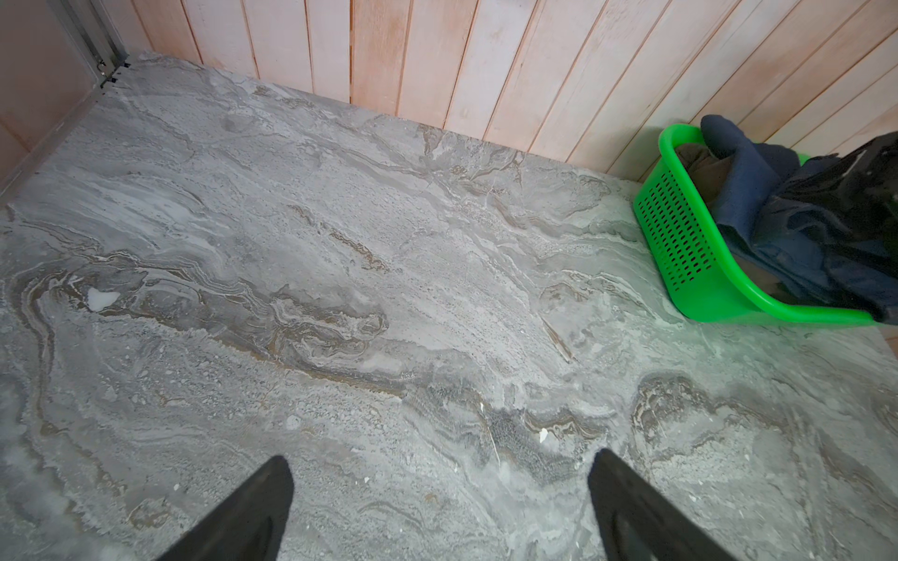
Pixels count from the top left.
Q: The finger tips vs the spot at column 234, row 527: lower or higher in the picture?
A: higher
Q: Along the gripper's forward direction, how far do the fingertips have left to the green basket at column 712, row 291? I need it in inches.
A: 9.6
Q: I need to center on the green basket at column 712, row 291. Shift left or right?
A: right
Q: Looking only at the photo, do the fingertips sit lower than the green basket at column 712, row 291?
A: yes
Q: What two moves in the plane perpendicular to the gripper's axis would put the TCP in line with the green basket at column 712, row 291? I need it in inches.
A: 12.0 right / 2.7 down
